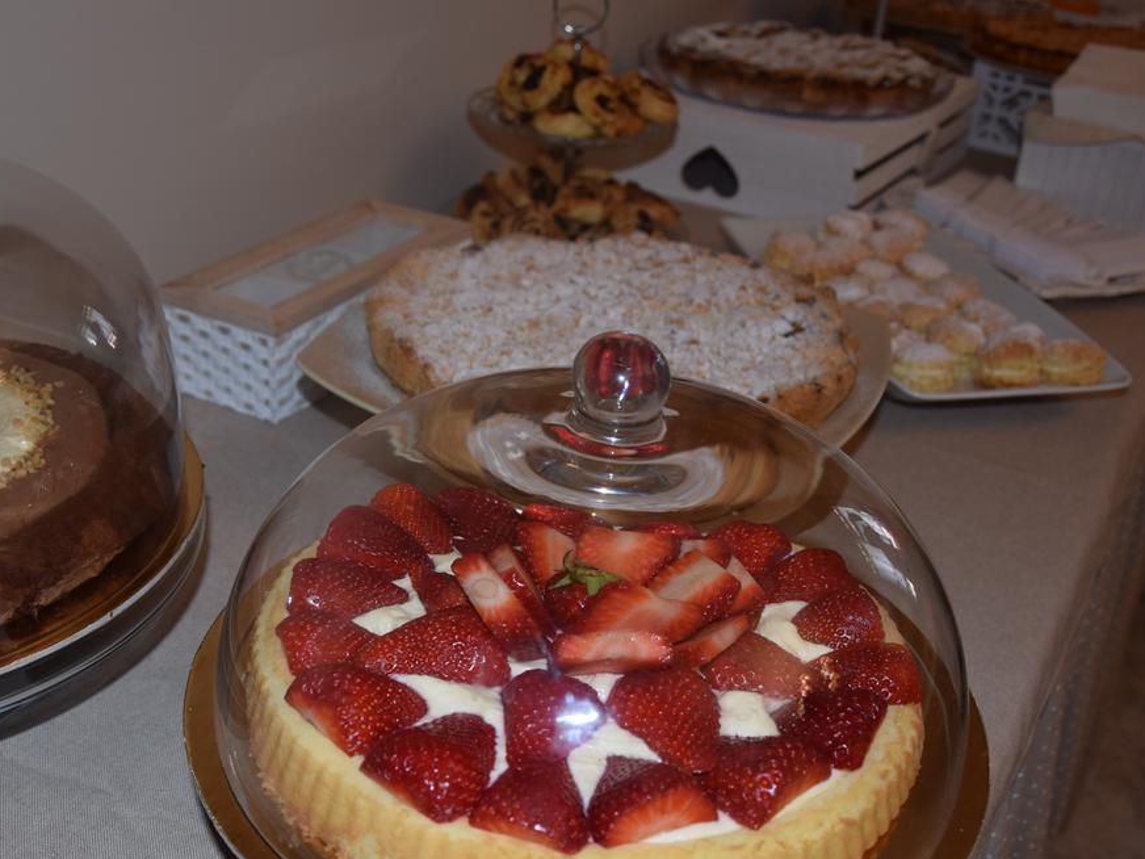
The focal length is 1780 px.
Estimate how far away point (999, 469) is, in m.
1.118
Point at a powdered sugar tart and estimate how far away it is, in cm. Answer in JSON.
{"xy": [617, 294], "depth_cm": 112.4}
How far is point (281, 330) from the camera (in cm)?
108.7
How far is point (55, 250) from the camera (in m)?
0.889
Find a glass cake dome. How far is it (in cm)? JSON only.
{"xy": [609, 481], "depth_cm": 75.6}
